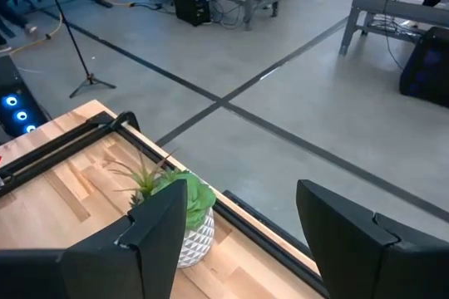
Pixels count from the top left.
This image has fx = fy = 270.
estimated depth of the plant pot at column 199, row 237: 446 millimetres
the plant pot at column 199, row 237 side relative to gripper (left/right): left
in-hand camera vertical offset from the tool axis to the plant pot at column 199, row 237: 238 millimetres down
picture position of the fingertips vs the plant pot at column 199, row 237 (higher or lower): higher
